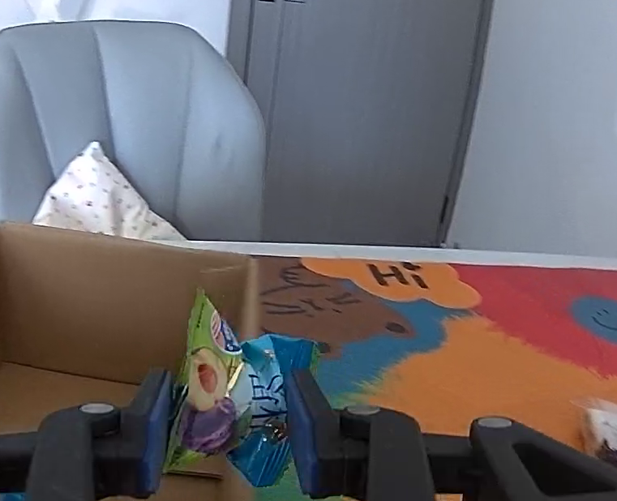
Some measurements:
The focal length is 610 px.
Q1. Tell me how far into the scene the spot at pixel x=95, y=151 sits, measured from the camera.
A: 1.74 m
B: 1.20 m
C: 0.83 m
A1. C

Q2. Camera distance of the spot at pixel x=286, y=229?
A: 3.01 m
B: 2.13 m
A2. B

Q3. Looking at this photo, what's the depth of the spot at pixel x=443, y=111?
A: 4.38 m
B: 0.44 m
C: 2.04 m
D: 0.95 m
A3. C

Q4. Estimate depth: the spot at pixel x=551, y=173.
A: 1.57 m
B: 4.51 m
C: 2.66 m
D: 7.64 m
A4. A

